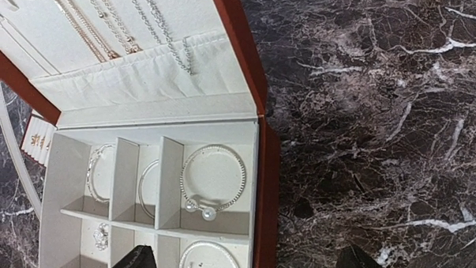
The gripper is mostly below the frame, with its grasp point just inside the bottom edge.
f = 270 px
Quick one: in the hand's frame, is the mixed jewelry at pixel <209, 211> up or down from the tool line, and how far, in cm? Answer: 6.8 cm down
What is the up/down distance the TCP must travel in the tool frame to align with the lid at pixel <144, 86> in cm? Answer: 3.1 cm up
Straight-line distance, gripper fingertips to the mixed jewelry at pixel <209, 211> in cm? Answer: 12.4 cm
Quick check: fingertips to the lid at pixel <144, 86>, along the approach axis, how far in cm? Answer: 12.2 cm
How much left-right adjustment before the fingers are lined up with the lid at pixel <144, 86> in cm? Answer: 7.6 cm left
